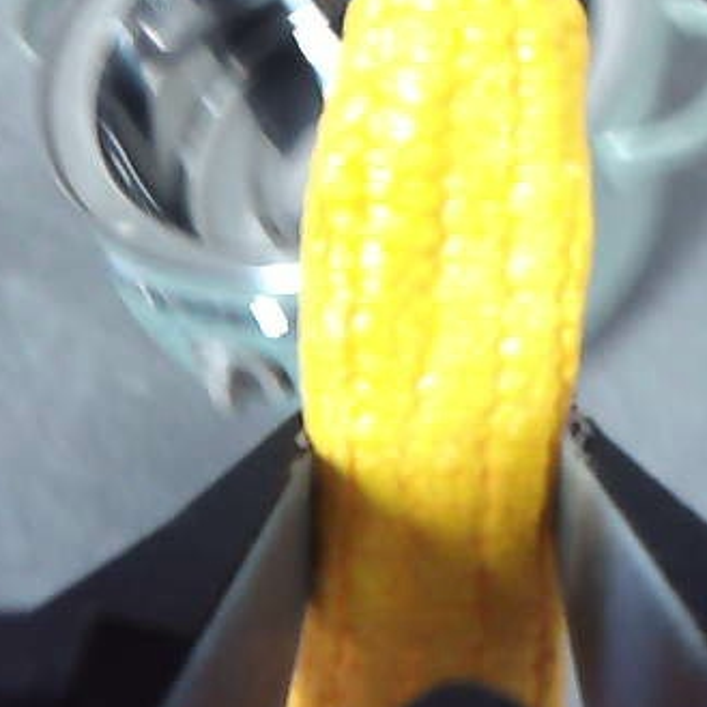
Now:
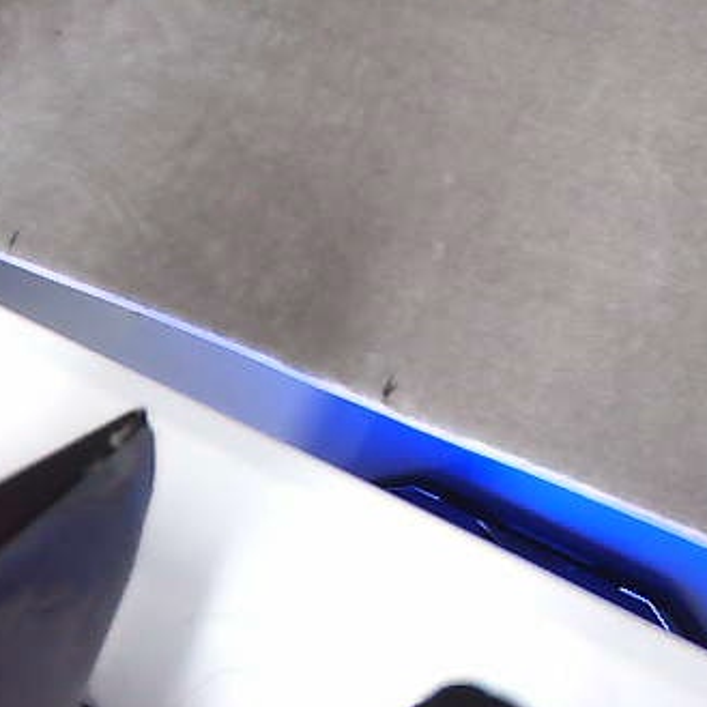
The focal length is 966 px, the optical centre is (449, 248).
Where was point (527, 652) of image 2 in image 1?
out of view
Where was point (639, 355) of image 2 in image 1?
out of view
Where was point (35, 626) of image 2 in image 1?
on the gripper
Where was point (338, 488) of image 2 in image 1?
out of view
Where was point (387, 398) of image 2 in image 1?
out of view
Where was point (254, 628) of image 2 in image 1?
out of view
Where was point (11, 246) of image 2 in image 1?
out of view
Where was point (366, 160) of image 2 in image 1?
out of view
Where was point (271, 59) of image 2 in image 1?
hidden
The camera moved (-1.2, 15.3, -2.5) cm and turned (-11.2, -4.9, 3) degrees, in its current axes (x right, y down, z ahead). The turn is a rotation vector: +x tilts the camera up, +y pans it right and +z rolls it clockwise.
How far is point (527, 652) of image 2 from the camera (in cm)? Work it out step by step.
In image 1: out of view, so can't triangulate
Depth by eye ≈ 34.2 cm
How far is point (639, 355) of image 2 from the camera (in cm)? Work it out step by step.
In image 1: out of view, so can't triangulate
Depth by eye ≈ 36.7 cm
